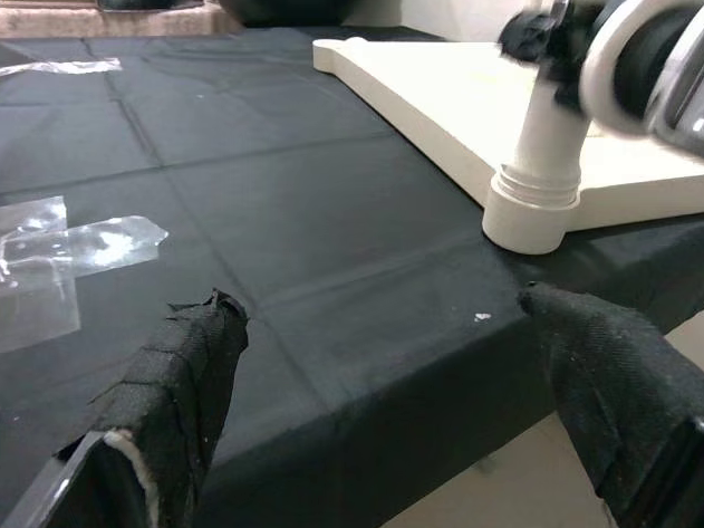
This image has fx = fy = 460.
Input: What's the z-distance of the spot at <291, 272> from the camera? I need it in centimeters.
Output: 27.7 centimeters
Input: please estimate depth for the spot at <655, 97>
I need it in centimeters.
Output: 19.0 centimeters
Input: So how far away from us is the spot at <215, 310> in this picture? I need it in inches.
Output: 3.6 inches
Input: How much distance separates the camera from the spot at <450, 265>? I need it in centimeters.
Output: 29.2 centimeters
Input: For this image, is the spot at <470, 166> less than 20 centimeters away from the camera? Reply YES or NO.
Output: NO
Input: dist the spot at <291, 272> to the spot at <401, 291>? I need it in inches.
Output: 2.6 inches
